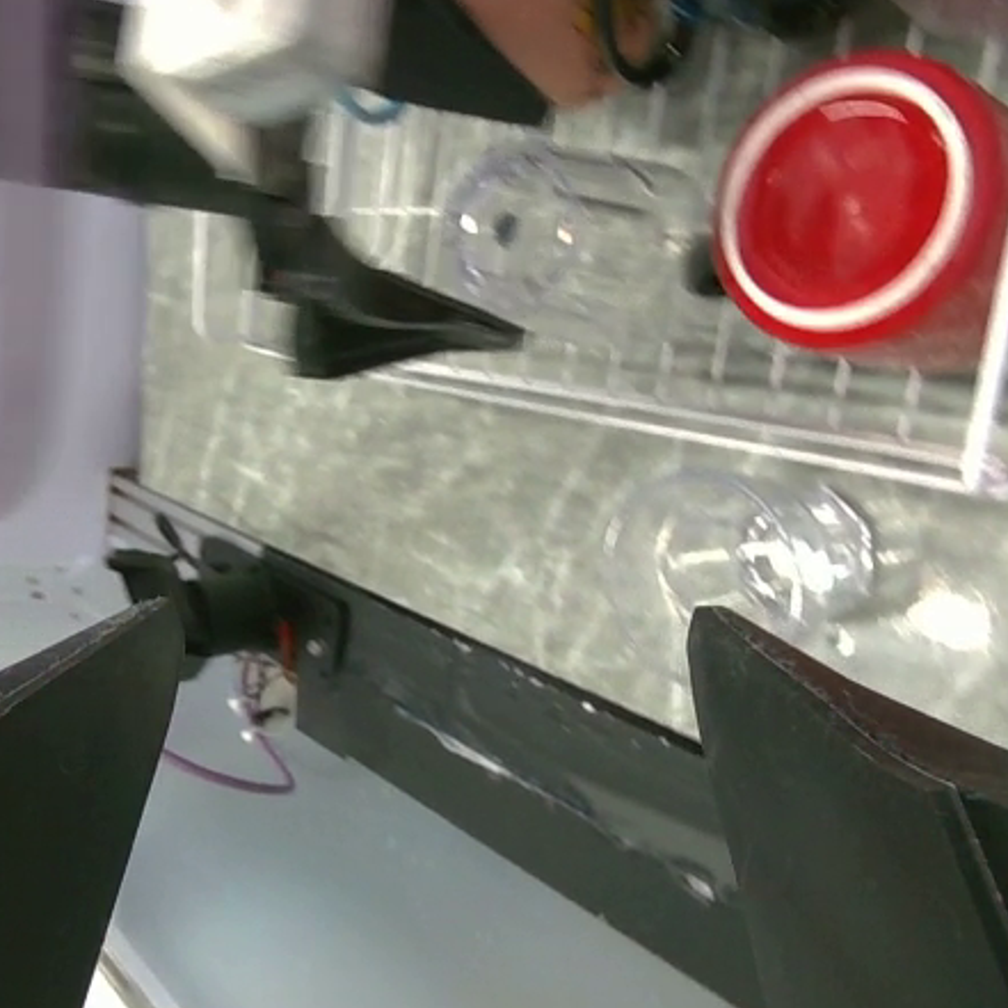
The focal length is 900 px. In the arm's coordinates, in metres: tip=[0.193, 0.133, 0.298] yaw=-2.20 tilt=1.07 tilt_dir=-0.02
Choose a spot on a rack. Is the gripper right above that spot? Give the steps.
Rack: at (709, 350)
Spot straight below the gripper: (995, 520)
Gap right in the image ≈ -0.124 m
Gap up in the image ≈ 0.075 m
Image right, in the arm's axes = (cos(yaw), sin(yaw)) = (cos(-2.20), sin(-2.20)) = (-0.589, -0.808)
Image up, in the arm's axes = (-sin(yaw), cos(yaw)) = (0.808, -0.589)
Move = gap right · image right + gap up · image up = -0.124 · (-0.589, -0.808) + 0.075 · (0.808, -0.589) = (0.134, 0.056) m
New position = tip + move = (0.193, 0.133) + (0.134, 0.056) = (0.327, 0.189) m
Distance to move = √(0.134² + 0.056²) = 0.145 m
Lined up (within 0.02 m)? 0.145 ≥ 0.02, so no
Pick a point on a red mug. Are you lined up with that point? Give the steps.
Red mug: at (867, 190)
Spot straight below the gripper: (995, 520)
Gap right in the image ≈ 0.003 m
Gap up in the image ≈ 0.099 m
Image right, in the arm's axes = (cos(yaw), sin(yaw)) = (cos(-2.20), sin(-2.20)) = (-0.589, -0.808)
Image up, in the arm's axes = (-sin(yaw), cos(yaw)) = (0.808, -0.589)
Move = gap right · image right + gap up · image up = 0.003 · (-0.589, -0.808) + 0.099 · (0.808, -0.589) = (0.078, -0.061) m
New position = tip + move = (0.193, 0.133) + (0.078, -0.061) = (0.271, 0.072) m
Distance to move = √(0.078² + (-0.061)²) = 0.099 m
Lined up (within 0.02 m)? 0.099 ≥ 0.02, so no
